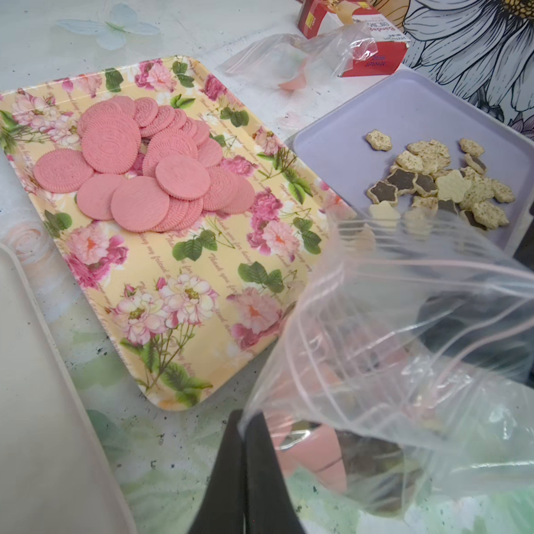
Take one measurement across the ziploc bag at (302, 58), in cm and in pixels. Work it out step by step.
Actual size ≈ 21.4 cm
Edge pixels: (221, 71), (376, 48)
Size in the image = √((376 − 221)² + (71 − 48)²) = 157 px
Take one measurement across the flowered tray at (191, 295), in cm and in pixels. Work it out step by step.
Actual size ≈ 21.5 cm
Edge pixels: (68, 265), (280, 141)
Size in the image = √((280 − 68)² + (265 − 141)²) = 246 px
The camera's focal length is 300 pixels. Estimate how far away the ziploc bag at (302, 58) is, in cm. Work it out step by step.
Depth = focal length × actual size / size in the image = 300 × 21.4 / 157 = 40.9 cm
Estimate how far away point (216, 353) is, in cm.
19.5
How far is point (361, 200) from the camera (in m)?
0.297
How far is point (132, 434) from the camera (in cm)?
16.6
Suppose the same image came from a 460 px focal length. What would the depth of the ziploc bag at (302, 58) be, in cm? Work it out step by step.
Depth = focal length × actual size / size in the image = 460 × 21.4 / 157 = 62.7 cm
